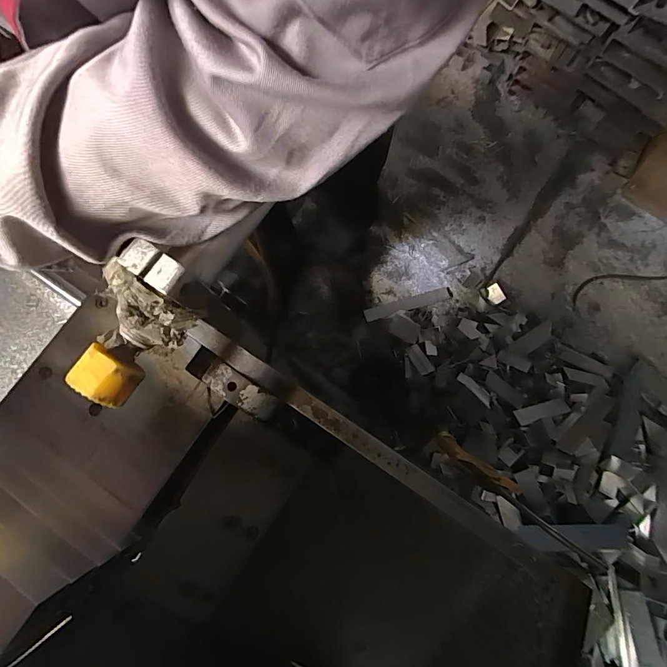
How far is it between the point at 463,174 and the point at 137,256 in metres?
1.233

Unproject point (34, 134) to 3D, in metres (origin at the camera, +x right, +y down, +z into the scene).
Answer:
(-0.141, -0.094, 0.186)

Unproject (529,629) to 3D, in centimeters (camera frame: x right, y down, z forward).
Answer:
(24.6, 37.0, 49.3)

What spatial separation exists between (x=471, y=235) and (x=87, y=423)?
3.819 ft

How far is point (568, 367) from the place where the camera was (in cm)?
102.1

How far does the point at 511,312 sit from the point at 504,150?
53.7cm

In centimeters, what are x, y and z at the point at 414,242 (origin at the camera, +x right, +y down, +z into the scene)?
(25.4, -28.7, 123.7)

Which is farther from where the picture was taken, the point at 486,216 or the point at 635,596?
the point at 486,216

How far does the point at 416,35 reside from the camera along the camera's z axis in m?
0.171

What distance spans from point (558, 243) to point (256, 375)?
1.182 m

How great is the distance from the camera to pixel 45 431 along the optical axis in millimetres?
327

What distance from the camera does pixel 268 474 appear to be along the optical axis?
0.344 m

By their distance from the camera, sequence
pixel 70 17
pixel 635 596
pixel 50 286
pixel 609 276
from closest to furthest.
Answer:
pixel 70 17 → pixel 50 286 → pixel 635 596 → pixel 609 276

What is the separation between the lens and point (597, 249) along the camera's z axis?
3.743 feet

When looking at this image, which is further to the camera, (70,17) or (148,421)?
(148,421)

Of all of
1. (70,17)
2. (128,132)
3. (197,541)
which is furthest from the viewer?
(197,541)

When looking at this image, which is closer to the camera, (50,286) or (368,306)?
(50,286)

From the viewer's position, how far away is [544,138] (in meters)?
1.277

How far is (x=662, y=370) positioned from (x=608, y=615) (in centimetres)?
65.5

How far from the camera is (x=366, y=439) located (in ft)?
1.075

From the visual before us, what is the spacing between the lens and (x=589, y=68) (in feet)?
3.465

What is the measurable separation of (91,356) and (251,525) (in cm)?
19.5

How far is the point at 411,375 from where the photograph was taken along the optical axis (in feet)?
3.381
